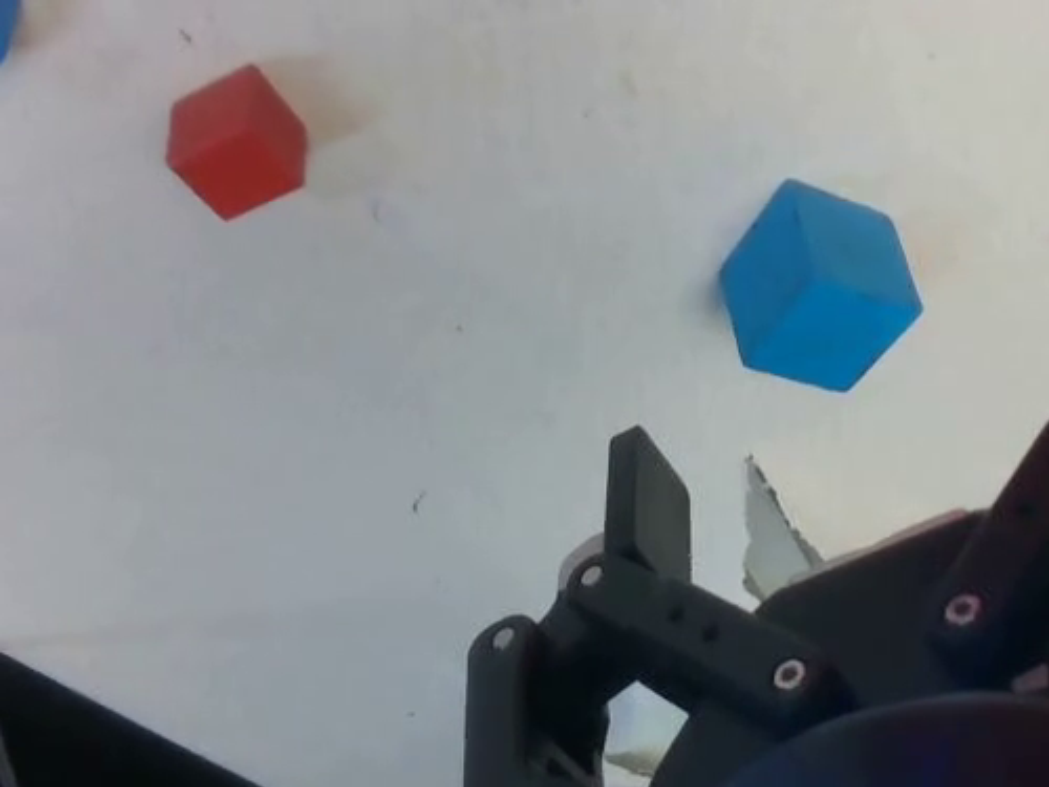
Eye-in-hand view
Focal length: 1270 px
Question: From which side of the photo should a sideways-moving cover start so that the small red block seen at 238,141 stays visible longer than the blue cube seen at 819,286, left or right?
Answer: right

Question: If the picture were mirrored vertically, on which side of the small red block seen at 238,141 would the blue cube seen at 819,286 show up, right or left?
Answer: right

